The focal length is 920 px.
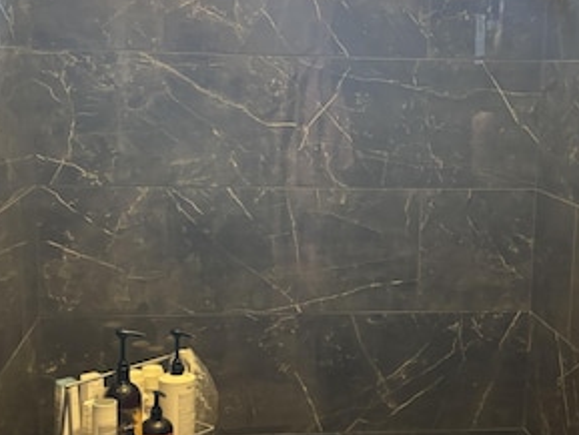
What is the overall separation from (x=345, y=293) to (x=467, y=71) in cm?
72

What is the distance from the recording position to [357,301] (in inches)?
104

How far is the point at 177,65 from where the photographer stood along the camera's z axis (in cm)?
252

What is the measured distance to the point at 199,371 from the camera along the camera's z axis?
245 cm

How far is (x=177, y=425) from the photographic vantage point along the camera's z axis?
232 cm

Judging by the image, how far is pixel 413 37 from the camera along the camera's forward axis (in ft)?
8.40

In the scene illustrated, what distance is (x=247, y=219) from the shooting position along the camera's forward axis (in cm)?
259

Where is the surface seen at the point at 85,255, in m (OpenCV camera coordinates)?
(-0.56, 0.11, 2.57)

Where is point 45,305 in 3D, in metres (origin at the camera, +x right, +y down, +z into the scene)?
(-0.67, 0.24, 2.58)

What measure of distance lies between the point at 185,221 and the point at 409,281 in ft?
2.18

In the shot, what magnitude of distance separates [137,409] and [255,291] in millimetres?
490

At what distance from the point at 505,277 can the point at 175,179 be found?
0.99m

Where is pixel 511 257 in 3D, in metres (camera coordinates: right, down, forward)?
(0.65, 0.12, 2.66)

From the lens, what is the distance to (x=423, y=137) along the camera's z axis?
260cm

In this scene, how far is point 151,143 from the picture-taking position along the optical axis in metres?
2.54

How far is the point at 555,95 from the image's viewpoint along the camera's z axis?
2.50 meters

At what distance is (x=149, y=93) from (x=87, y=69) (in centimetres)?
17

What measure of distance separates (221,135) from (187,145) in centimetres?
10
